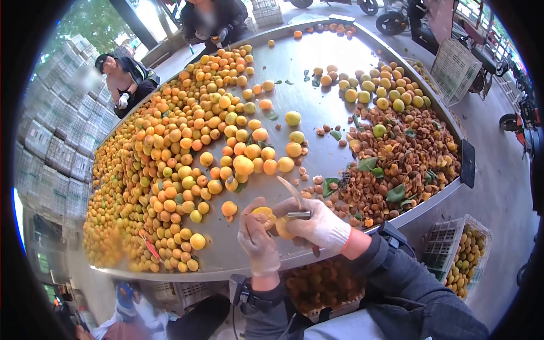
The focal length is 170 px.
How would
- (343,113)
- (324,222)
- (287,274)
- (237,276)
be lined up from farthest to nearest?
1. (287,274)
2. (343,113)
3. (237,276)
4. (324,222)

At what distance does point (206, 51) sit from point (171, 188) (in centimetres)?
118.4

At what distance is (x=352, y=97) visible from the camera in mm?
508

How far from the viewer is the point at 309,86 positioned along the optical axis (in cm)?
59.5

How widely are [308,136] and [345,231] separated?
1.111 ft

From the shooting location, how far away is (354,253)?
0.845 ft

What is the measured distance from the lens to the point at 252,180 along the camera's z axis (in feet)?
1.67

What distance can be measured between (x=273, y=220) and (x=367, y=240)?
0.555 ft

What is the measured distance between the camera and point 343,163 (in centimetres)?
46.4

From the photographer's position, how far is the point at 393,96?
1.599 ft

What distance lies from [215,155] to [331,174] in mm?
394

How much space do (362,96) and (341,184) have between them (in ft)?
1.05

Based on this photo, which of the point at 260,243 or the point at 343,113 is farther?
the point at 343,113

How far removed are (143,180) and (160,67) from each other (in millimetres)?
2956

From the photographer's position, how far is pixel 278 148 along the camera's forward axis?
54.1 cm

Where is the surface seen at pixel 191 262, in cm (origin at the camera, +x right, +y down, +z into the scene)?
(-26.9, 27.9, 43.1)

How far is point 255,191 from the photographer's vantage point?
0.51m

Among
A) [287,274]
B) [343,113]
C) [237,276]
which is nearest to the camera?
[237,276]

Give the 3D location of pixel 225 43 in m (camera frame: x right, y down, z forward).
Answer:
(-0.396, -0.931, 0.964)

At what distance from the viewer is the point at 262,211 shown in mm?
298

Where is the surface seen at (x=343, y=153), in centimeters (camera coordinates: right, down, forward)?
(18.3, -5.3, 47.8)

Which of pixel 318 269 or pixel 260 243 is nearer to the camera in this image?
pixel 260 243
